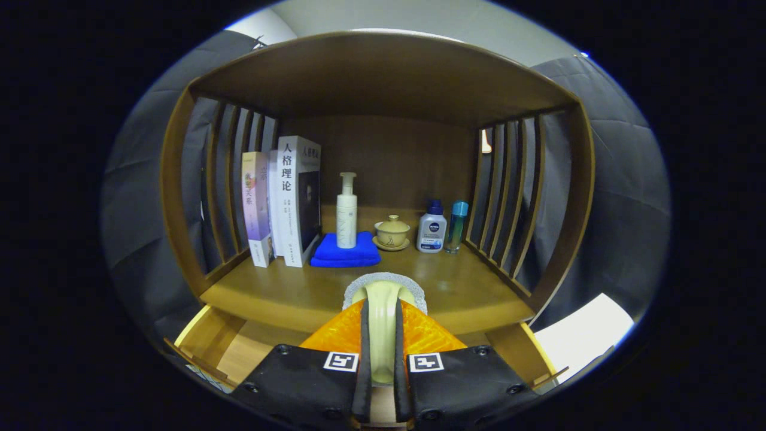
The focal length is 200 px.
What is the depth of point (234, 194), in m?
0.27
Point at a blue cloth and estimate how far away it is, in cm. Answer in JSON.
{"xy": [331, 256], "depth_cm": 33.9}
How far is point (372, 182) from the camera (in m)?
0.46
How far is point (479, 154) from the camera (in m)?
0.42
